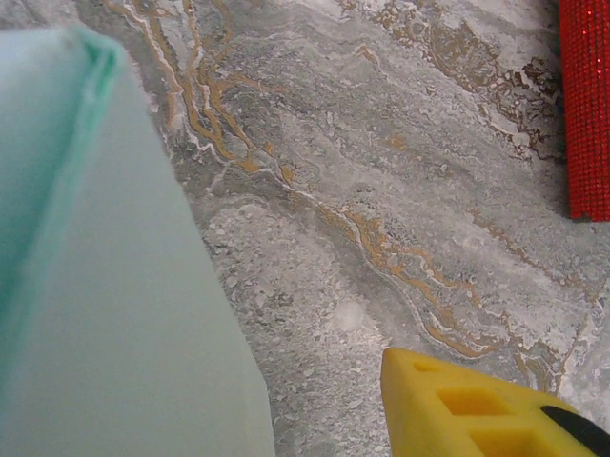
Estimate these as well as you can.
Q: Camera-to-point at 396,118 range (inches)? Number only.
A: 6.2
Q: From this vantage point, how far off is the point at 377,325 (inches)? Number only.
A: 5.9
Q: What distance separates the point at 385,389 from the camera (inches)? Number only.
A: 3.5
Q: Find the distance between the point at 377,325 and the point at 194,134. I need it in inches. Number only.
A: 4.1
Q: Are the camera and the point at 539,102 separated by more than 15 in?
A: no
